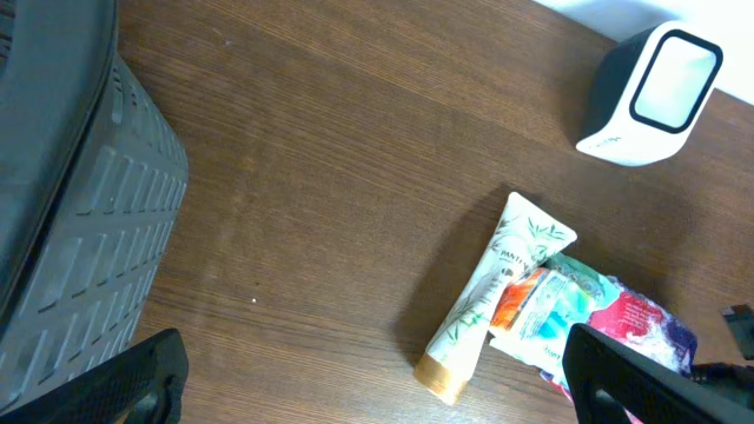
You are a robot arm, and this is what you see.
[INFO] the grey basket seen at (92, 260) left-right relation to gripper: Left
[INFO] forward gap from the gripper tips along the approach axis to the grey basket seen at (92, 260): 6.9 centimeters
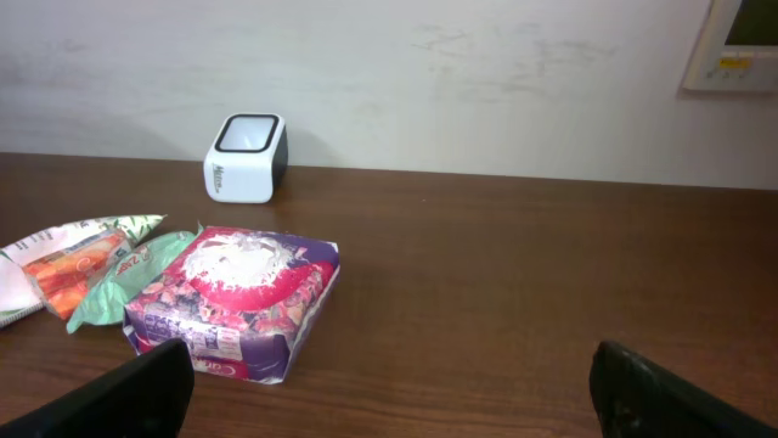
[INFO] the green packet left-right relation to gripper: Left
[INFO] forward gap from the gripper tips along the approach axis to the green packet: 20.6 centimeters
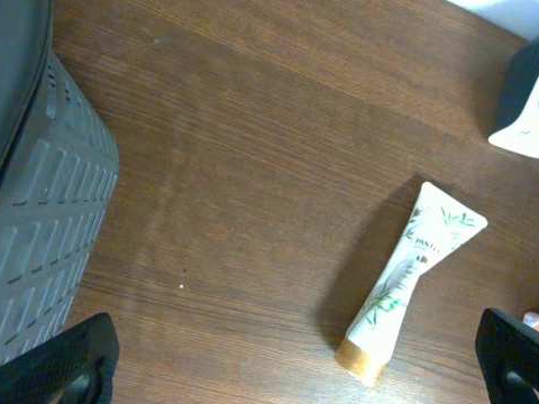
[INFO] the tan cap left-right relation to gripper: Right
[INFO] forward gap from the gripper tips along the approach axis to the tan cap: 18.3 centimeters
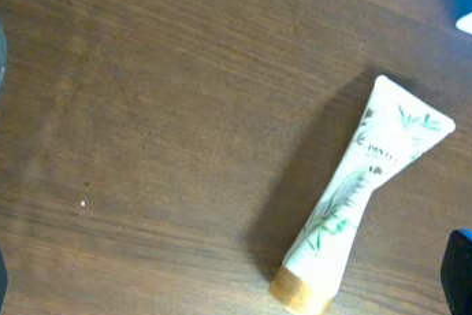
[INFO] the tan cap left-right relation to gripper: Right
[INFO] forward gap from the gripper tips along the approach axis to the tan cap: 17.5 centimeters
